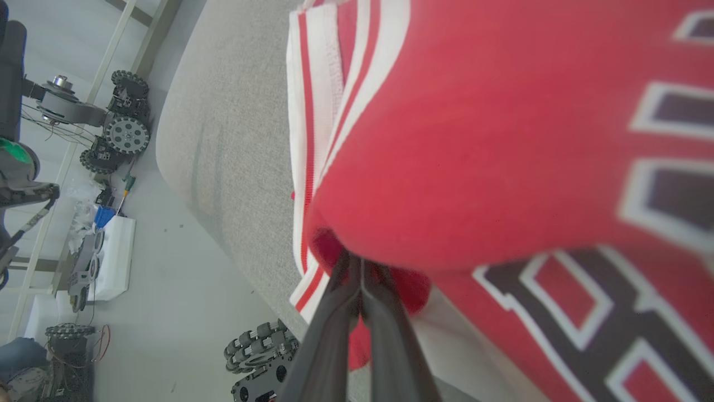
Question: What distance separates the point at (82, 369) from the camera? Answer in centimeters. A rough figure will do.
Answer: 135 centimeters.

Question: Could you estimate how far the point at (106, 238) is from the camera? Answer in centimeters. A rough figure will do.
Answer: 125 centimeters.

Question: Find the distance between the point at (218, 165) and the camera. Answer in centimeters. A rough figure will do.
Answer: 25 centimeters.

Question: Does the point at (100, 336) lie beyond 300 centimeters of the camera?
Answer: Nope.

